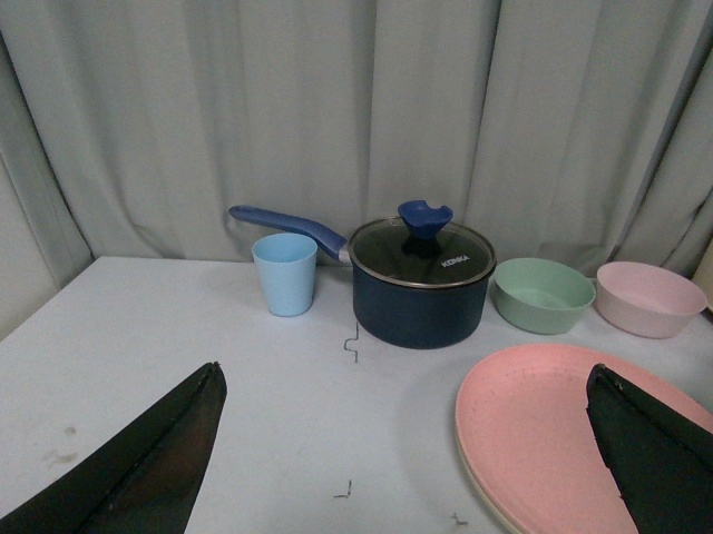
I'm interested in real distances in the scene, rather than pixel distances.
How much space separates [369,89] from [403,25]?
0.075m

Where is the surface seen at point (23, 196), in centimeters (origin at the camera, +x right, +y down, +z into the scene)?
(-39.7, -9.2, 52.5)

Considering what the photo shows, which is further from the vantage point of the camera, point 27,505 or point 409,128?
point 409,128

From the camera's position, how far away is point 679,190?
0.537 metres

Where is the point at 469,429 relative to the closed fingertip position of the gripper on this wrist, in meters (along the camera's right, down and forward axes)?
(0.089, 0.114, 0.281)

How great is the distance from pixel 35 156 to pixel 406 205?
0.457m

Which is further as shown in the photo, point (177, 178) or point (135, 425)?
point (177, 178)

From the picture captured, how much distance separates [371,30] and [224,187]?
263mm

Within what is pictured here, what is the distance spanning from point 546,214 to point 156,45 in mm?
501

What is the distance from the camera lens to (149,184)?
587 mm

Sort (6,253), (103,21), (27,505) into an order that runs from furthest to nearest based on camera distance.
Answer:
(6,253), (103,21), (27,505)

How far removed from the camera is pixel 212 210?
23.48 inches

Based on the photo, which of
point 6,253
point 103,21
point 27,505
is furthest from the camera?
point 6,253

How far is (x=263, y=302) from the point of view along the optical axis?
577 mm

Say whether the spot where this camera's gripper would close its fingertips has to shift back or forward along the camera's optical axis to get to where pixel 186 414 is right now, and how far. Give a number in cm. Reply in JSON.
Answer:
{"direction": "back", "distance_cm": 2.0}

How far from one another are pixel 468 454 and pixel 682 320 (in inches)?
13.23

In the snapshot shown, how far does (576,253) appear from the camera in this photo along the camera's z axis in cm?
61.4

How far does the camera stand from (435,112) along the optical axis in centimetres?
50.8

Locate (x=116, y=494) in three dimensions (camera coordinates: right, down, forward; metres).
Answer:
(-0.035, 0.032, 0.064)

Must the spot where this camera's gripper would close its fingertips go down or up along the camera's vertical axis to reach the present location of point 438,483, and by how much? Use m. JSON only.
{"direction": "down", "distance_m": 0.149}

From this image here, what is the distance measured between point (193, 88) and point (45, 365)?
345 mm

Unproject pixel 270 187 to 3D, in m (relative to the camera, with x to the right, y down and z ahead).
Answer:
(-0.110, -0.110, 0.568)

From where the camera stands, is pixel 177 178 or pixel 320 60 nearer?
pixel 320 60

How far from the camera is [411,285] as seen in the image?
0.454 metres

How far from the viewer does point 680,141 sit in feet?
1.673

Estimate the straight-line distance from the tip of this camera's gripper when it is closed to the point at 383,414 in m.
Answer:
0.341

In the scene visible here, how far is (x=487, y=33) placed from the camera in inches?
18.09
